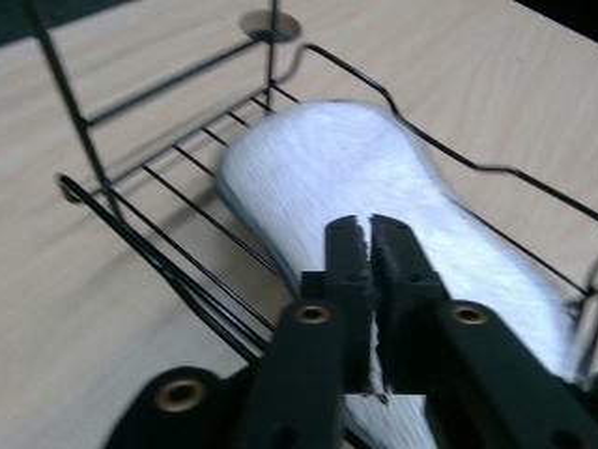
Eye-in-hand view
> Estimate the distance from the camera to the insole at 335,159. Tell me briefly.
Roughly 6.8in from the viewpoint.
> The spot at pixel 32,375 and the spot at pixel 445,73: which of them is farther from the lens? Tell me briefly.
The spot at pixel 445,73 sits farther back.
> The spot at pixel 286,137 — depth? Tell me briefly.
That's 6.9in.
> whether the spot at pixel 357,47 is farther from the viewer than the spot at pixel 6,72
yes
